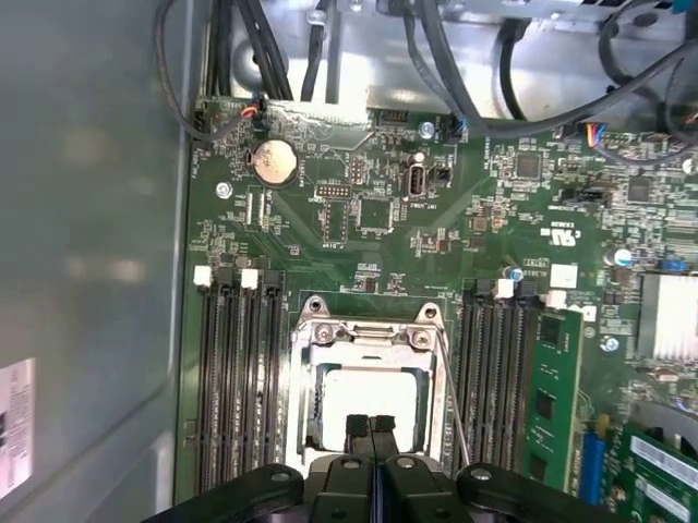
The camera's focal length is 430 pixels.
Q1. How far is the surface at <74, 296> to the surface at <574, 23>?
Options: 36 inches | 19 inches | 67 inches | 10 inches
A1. 10 inches

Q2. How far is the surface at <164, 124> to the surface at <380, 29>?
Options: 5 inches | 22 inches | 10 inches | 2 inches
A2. 5 inches

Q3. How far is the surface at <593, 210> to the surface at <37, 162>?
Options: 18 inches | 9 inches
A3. 9 inches

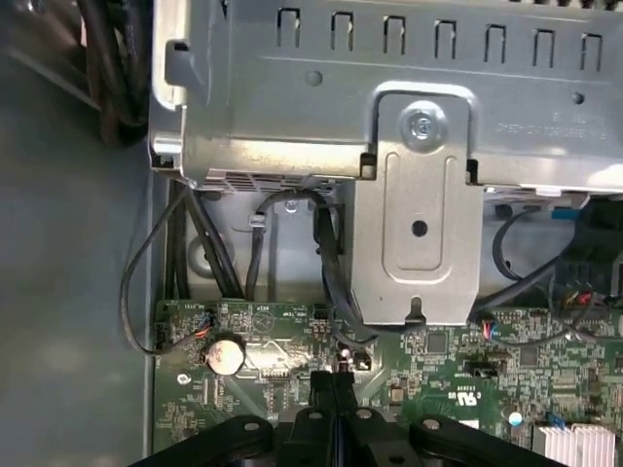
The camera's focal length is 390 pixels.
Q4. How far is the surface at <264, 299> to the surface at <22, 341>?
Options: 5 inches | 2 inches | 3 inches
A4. 5 inches

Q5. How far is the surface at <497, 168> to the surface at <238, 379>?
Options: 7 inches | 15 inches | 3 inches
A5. 7 inches

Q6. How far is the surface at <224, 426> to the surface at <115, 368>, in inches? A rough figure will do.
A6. 4 inches.

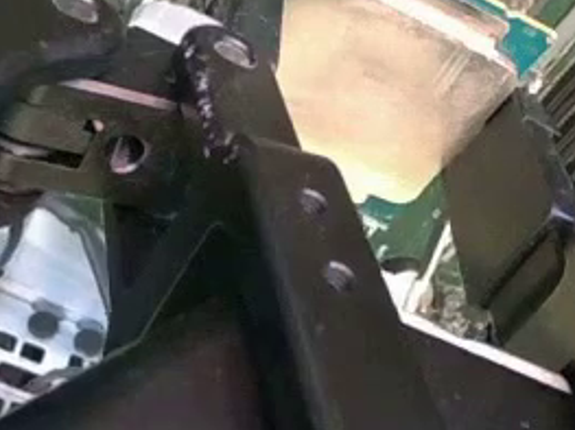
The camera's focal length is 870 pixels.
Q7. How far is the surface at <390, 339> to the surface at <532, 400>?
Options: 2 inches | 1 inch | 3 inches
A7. 1 inch

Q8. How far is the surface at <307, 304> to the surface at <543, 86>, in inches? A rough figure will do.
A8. 7 inches.

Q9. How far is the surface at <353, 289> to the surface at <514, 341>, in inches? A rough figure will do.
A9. 2 inches.

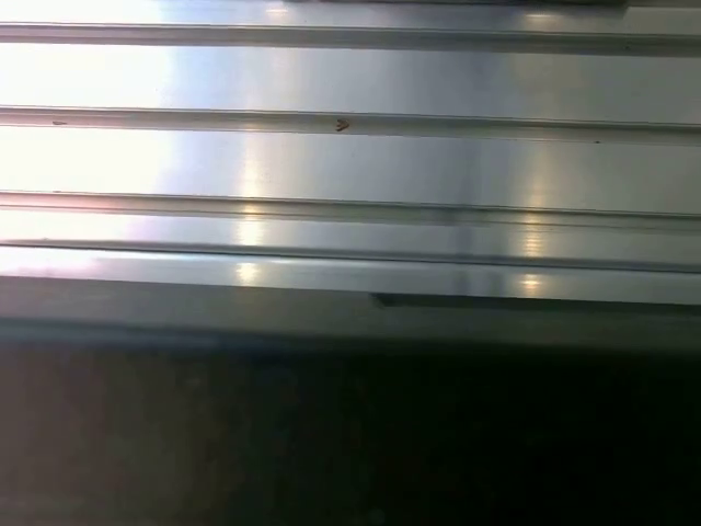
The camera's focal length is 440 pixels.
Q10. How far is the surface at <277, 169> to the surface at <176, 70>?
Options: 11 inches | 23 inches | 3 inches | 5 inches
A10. 3 inches

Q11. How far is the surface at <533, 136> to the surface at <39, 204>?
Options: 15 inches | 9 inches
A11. 9 inches

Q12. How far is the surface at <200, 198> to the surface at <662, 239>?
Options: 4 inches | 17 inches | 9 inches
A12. 9 inches

